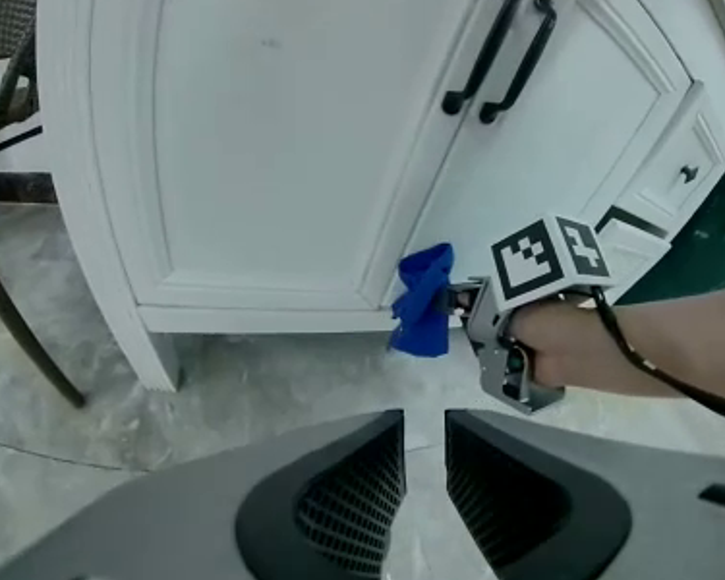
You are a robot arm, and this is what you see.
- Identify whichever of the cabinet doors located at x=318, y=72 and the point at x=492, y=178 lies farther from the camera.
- the point at x=492, y=178
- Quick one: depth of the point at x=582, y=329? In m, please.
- 0.18 m
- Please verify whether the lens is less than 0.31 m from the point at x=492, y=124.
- yes
